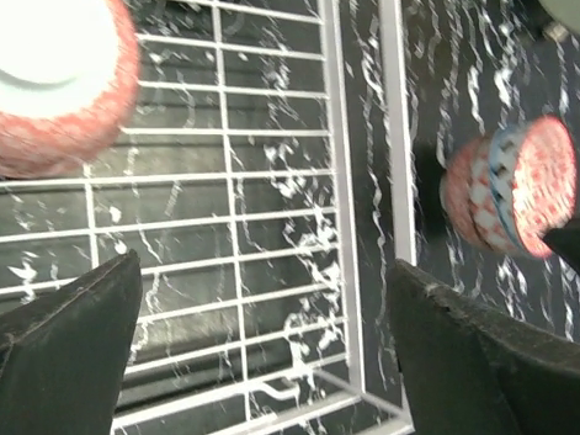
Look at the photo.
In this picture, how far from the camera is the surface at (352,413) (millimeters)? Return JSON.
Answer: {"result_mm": 418}
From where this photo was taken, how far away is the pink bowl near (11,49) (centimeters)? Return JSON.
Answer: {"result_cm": 17.8}
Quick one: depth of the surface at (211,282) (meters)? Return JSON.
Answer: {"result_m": 0.339}
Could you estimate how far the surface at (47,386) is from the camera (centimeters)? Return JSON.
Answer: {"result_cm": 8.7}
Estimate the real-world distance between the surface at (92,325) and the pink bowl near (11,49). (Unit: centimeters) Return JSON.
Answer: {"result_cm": 12.8}
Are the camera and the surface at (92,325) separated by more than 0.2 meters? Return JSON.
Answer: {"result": false}
